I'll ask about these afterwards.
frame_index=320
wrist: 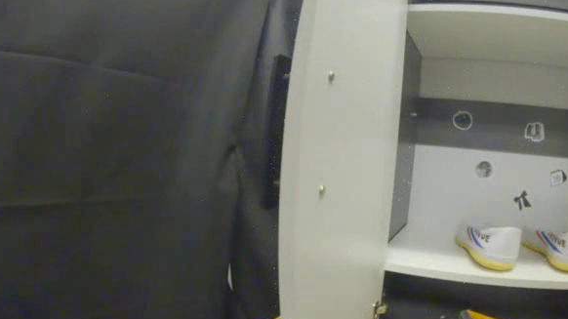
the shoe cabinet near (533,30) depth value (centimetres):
35.9
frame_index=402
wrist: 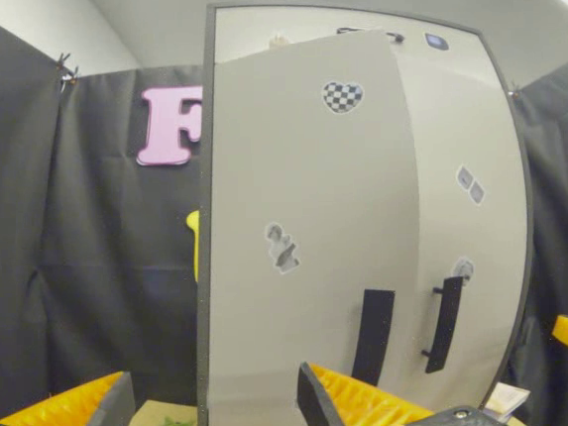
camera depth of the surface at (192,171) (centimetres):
98.1
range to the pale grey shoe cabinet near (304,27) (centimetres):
47.1
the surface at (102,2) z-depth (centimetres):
164.1
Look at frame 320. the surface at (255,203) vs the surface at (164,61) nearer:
surface at (164,61)
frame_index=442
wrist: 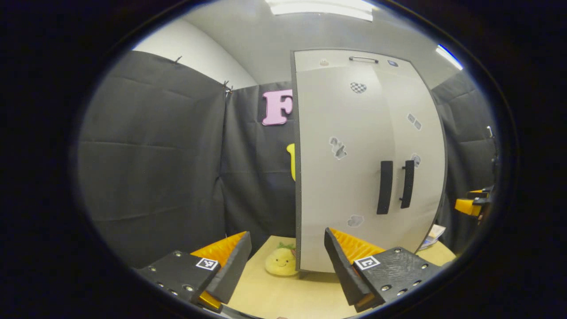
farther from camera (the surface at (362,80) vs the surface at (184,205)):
surface at (184,205)
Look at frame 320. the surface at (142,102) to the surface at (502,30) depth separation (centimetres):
47.0
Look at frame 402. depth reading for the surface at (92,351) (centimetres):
84.0
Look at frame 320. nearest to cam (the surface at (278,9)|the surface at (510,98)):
surface at (510,98)
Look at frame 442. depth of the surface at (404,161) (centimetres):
30.5
